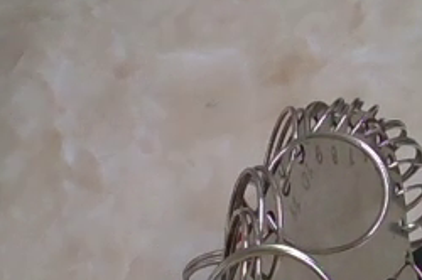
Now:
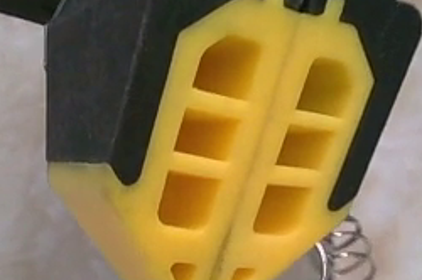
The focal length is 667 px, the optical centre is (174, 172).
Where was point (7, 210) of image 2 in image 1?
out of view
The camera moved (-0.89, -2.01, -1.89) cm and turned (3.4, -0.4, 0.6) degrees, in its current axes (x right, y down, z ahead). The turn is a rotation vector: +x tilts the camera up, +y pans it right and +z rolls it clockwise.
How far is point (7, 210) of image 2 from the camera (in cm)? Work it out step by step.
In image 1: out of view, so can't triangulate
Estimated depth ≈ 36.2 cm
